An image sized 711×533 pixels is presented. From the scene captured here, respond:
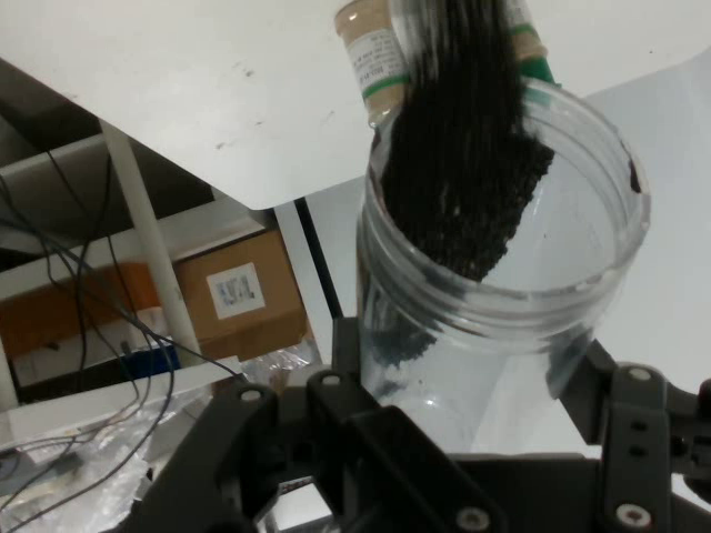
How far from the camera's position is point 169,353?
1210 mm

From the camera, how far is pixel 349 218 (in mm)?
1167

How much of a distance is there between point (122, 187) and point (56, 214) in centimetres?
31.3

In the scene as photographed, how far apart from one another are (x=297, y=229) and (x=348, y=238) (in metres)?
0.113

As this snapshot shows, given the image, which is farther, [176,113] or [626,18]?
[626,18]

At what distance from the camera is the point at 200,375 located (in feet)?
3.442

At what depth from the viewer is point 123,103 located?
1.494 feet

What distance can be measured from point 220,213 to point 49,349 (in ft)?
1.325

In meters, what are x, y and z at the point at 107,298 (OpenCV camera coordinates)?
(-0.458, 0.060, 1.246)

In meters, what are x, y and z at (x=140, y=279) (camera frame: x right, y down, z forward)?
(-0.399, 0.025, 1.248)

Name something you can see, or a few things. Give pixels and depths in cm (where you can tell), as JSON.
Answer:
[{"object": "granules", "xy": [466, 167]}, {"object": "spice jar", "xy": [372, 57], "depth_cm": 42.3}]

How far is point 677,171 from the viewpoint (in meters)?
1.045

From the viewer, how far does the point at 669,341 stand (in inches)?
42.23

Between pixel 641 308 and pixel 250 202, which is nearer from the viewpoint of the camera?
pixel 250 202

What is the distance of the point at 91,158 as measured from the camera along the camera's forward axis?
129.1 cm

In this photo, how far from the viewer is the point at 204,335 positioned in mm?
1396

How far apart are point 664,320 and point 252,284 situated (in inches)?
30.02

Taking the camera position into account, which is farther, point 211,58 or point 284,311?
point 284,311
